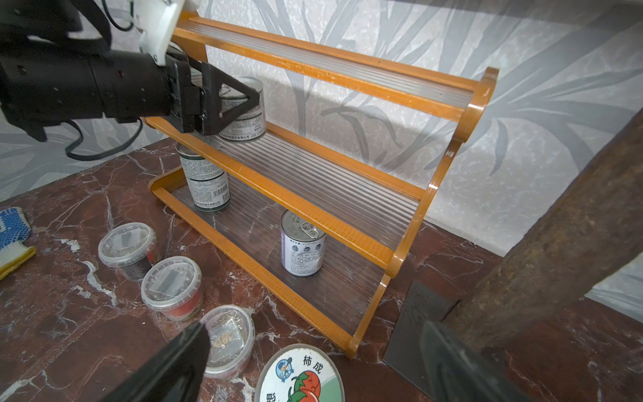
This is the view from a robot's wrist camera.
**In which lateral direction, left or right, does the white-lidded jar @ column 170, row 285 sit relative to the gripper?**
My answer: left.

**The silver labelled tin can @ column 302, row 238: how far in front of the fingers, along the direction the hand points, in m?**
0.207 m forward.

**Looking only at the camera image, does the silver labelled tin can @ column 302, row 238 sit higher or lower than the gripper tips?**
In the camera image, the silver labelled tin can @ column 302, row 238 appears higher than the gripper tips.

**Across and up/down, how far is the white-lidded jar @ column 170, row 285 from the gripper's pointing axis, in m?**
Move the gripper 0.193 m left and 0.139 m down.

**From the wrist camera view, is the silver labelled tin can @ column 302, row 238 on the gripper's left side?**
Yes

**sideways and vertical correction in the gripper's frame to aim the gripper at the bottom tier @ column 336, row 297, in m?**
The sideways and vertical offset from the gripper's axis to the bottom tier @ column 336, row 297 is 0.033 m right and 0.202 m down.

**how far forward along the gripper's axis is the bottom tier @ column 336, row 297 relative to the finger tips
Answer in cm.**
19.8 cm ahead.

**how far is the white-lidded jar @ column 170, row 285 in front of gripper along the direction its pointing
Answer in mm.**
That'd be 159 mm.

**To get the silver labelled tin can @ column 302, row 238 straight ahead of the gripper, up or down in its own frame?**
Move down.

